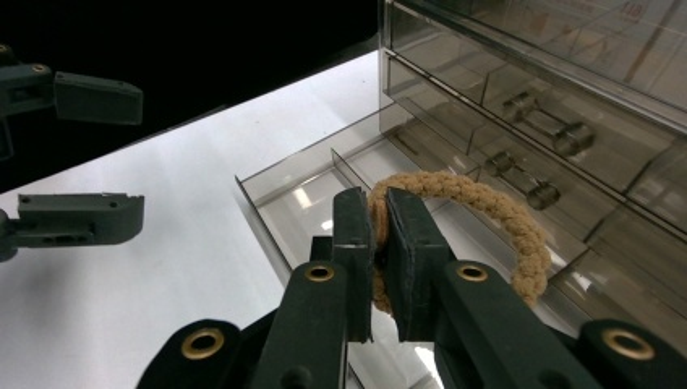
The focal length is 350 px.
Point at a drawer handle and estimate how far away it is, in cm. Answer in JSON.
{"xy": [571, 135], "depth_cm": 13.1}
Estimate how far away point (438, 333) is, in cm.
7.1
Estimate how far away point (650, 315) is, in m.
0.14
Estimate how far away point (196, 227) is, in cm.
23.3
